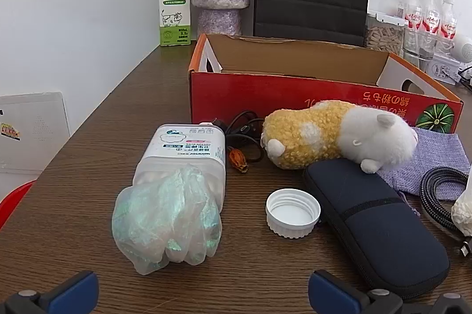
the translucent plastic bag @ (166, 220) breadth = 6.4 cm
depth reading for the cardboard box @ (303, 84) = 31.0 cm
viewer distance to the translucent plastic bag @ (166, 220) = 18.1 cm
